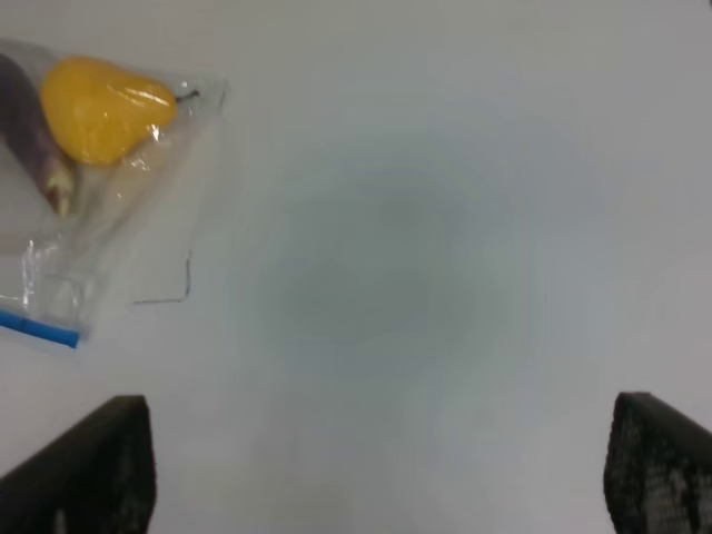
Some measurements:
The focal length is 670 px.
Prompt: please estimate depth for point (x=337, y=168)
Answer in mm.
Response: Around 503 mm

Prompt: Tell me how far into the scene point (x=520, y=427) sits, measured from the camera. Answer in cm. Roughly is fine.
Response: Around 38 cm

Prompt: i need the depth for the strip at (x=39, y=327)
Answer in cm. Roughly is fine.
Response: Around 44 cm

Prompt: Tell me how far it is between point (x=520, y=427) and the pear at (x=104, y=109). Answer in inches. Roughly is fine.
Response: Around 14 in

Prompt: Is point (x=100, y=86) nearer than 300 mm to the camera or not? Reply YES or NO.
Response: NO

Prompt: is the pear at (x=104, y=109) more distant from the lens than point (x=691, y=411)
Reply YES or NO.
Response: YES

